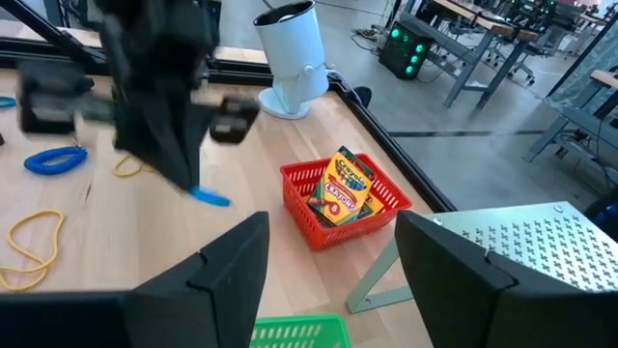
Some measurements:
Q1. Is a rightward move of the little red plastic basket at <301, 174> required to bring it in line with the stationary gripper? (yes/no)
A1. yes

Q2. In the picture, do the jaws of the gripper sit to the left or to the right of the yellow box at <338, 198>?
A2. left

